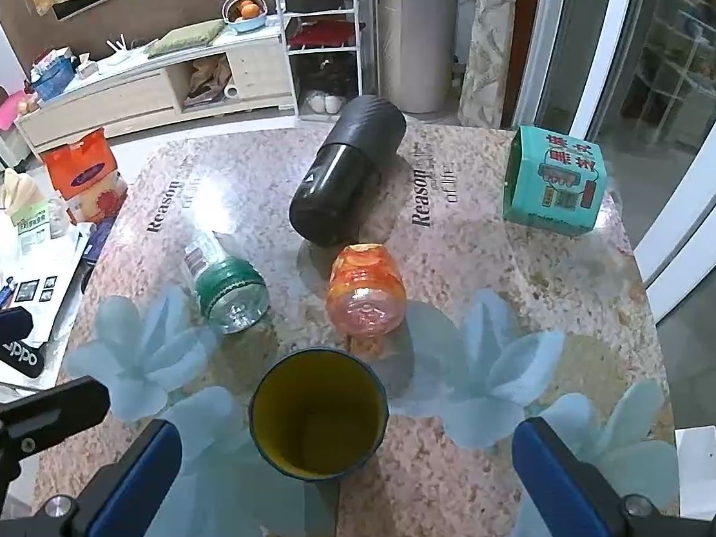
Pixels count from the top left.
Prompt: Which way along the image's horizontal axis does the cup need to go to meet the teal box at pixel x=555, y=184? Reply with left or right.
Response: Right.

Prompt: From the camera's view, to reach the teal box at pixel x=555, y=184, which way must the black cylinder travel horizontally?
Response: Right.

Prompt: Is the black cylinder narrow enough to go between the gripper's fingers at their full opening of 9.8 centimeters?
Response: Yes.

Prompt: quick one: in the image, would the cup go down or up to get to the teal box at pixel x=555, y=184?
Response: Up.

Prompt: Regarding the picture, is the cup down or up from the black cylinder?
Response: Down.

